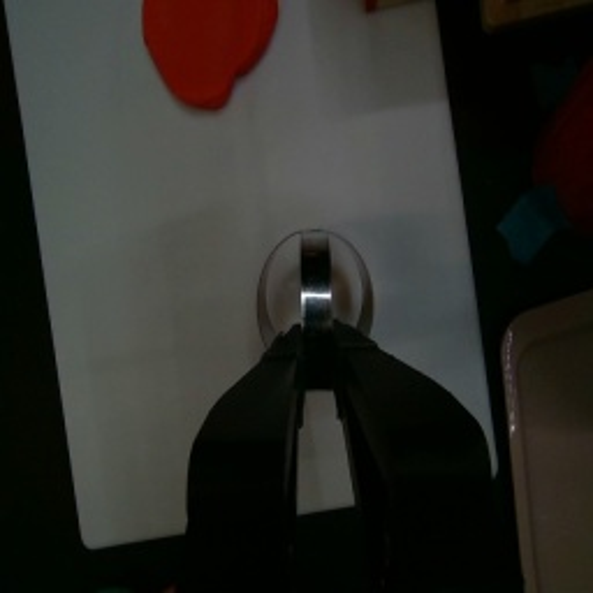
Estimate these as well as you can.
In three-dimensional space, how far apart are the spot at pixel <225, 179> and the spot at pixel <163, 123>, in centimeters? 5.0
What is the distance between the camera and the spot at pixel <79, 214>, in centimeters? 23.6
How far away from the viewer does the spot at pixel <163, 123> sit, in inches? 9.0
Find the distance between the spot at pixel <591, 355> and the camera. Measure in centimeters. 21.3
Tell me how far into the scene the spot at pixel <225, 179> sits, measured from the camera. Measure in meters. 0.224
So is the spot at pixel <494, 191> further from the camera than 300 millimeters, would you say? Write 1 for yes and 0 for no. 0
